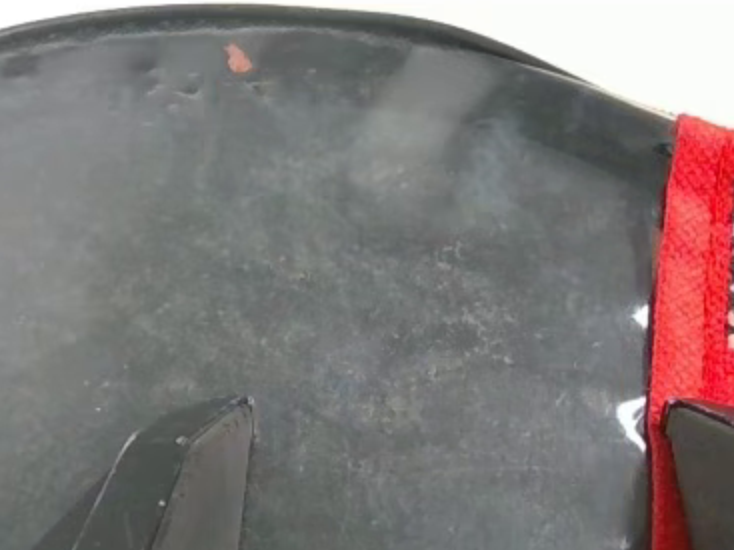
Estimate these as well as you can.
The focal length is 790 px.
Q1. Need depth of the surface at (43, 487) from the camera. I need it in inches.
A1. roughly 4.3 inches

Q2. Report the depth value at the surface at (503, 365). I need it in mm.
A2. roughly 121 millimetres

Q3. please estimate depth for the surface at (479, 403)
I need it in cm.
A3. roughly 11.7 centimetres

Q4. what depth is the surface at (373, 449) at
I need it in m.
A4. roughly 0.112 metres

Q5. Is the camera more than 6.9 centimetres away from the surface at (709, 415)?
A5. yep

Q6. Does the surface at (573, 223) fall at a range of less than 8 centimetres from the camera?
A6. nope

